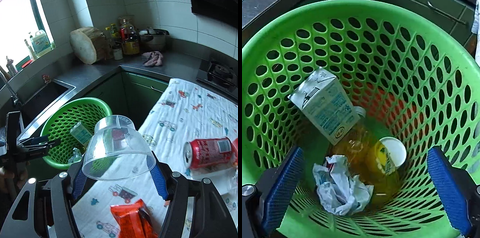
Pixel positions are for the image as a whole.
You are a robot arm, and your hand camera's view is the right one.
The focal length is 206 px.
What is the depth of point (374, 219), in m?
0.193
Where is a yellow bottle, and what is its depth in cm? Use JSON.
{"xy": [377, 163], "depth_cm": 29.1}
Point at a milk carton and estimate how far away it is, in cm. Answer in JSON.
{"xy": [326, 113], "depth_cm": 27.8}
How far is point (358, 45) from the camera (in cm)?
28.3
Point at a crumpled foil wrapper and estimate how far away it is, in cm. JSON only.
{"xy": [342, 190], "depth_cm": 23.0}
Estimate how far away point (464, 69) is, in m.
0.225
